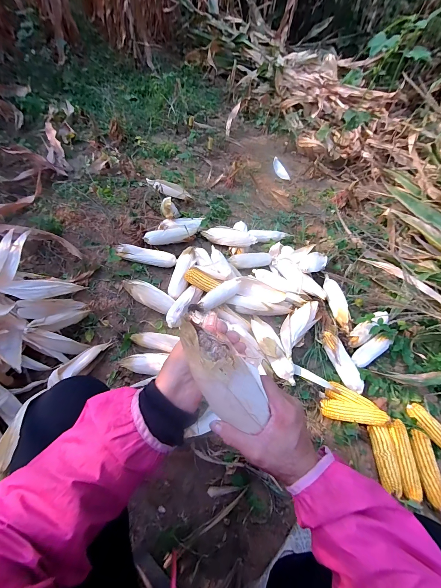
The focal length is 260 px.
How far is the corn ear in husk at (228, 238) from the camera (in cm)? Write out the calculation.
Endpoints: (200, 233), (256, 240)
True size ~ 23.8 cm
Apparent size = sqrt((256 - 200)**2 + (240 - 233)**2) = 56 px
Distance = focal length * true size / apparent size = 260 * 23.8 / 56 = 110.5 cm
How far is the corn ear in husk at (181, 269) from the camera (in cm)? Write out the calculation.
Endpoints: (191, 246), (173, 299)
True size ~ 20.9 cm
Apparent size = sqrt((191 - 173)**2 + (299 - 246)**2) = 56 px
Distance = focal length * true size / apparent size = 260 * 20.9 / 56 = 97.0 cm
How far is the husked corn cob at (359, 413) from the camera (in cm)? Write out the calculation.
Endpoints: (320, 407), (390, 417)
True size ~ 19.7 cm
Apparent size = sqrt((390 - 320)**2 + (417 - 407)**2) = 71 px
Distance = focal length * true size / apparent size = 260 * 19.7 / 71 = 72.1 cm
